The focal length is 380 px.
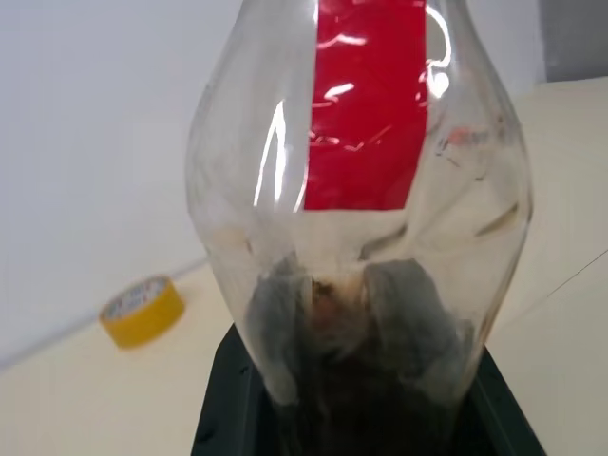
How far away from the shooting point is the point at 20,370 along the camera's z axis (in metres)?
0.460

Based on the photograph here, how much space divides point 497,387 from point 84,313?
1.808ft

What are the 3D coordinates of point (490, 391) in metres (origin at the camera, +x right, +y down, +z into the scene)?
(0.034, 0.029, 0.066)

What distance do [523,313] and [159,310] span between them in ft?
1.183

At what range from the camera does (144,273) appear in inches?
20.65

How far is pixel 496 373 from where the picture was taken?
0.073 m

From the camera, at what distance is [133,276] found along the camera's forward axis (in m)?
0.519

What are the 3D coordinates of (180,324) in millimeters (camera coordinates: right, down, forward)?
(-139, 109, 426)

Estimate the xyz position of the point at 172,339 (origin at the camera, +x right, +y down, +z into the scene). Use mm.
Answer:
(-142, 120, 404)

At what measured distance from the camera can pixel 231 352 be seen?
0.229ft

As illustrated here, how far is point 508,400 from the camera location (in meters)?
0.066

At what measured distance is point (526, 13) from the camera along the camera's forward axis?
0.762 m

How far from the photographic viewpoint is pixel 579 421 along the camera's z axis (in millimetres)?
182

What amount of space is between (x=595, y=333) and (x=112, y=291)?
526mm

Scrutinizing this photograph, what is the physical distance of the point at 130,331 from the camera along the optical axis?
1.358ft
